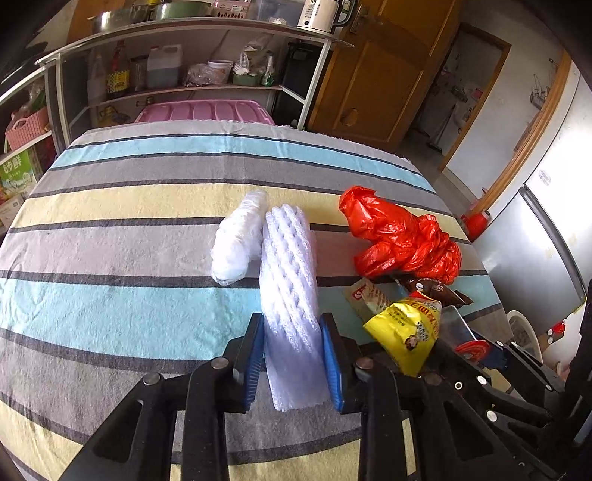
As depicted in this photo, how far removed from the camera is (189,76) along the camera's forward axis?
2.539ft

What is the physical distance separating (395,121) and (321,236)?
150.8cm

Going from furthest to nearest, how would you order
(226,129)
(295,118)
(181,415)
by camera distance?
1. (295,118)
2. (226,129)
3. (181,415)

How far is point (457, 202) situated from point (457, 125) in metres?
1.923

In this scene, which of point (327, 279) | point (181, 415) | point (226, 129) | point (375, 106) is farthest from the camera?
point (375, 106)

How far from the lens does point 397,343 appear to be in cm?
10.5

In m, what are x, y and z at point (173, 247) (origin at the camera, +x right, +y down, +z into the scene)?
(-0.084, 0.003, 0.141)

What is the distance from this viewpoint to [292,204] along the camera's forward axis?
0.201 m

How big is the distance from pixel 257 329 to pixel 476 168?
2.720 m

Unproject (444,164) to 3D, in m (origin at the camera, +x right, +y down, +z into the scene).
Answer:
(1.705, -0.922, 2.155)

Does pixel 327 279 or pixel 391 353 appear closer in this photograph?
pixel 391 353

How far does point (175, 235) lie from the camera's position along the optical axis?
5.82 inches

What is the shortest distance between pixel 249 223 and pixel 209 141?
16.8cm

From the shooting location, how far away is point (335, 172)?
264 millimetres

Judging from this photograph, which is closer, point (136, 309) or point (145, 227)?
point (136, 309)

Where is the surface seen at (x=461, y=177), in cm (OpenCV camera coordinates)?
(183.9, -74.8, 200.0)

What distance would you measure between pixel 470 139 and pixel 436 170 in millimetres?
591

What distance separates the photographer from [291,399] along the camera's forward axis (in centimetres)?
9.1

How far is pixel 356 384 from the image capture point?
0.218ft

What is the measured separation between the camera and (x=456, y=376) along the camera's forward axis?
8.7 centimetres

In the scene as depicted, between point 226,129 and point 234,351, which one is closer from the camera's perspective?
point 234,351

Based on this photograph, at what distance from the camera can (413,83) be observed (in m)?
1.056

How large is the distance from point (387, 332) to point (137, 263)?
6.28 inches
